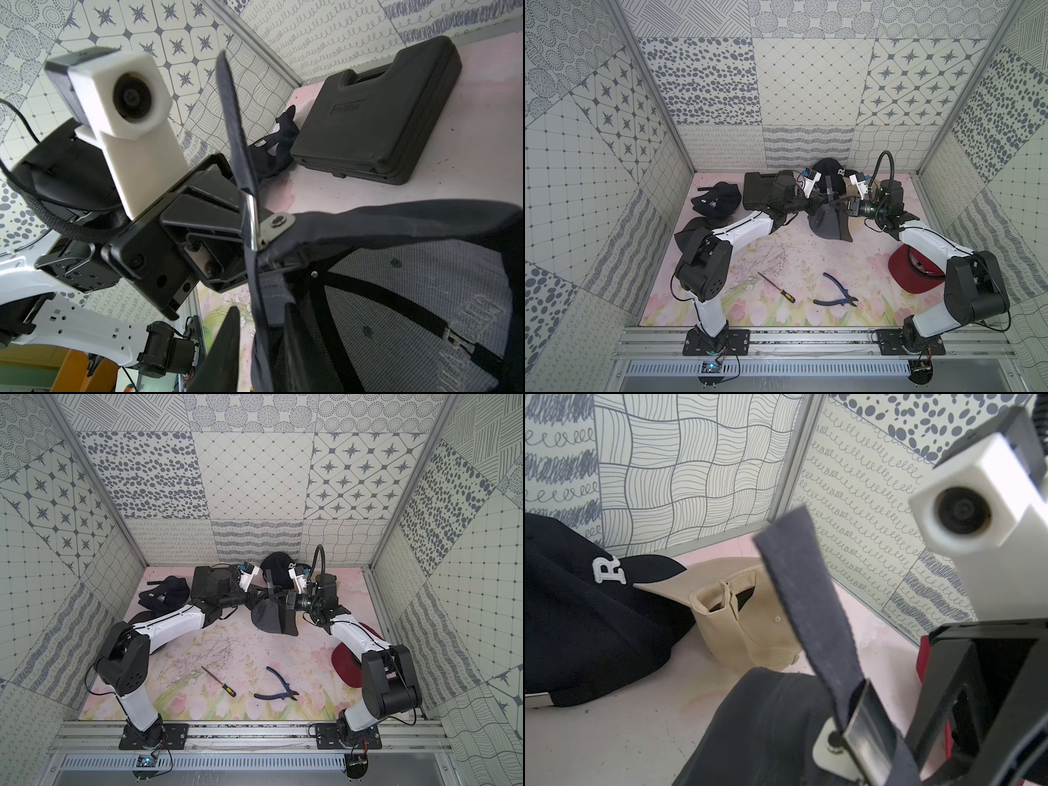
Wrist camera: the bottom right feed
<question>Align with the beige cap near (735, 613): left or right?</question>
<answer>left</answer>
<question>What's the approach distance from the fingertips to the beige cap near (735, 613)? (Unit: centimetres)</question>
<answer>18.5cm</answer>
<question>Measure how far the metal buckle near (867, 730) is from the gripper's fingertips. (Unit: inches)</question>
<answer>1.5in</answer>
